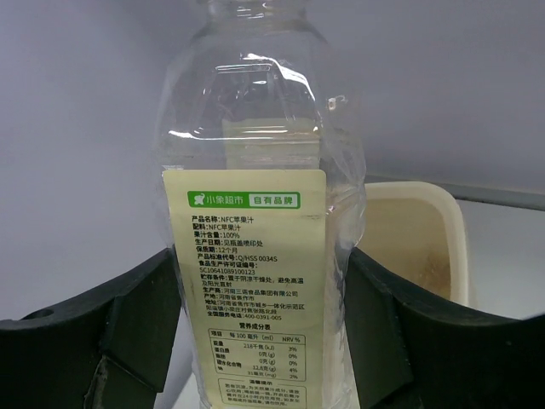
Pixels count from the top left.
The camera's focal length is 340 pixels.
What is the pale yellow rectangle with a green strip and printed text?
A product label
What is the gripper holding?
The gripper is holding a clear bottle with a printed label.
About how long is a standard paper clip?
A standard paper clip is about 3 centimetres long.
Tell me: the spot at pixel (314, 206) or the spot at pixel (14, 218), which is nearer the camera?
The spot at pixel (314, 206)
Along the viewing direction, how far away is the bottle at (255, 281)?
11.7 centimetres
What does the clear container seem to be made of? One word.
Plastic
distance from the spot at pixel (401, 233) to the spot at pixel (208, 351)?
30.8 centimetres
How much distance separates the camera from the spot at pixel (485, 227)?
53.4 centimetres
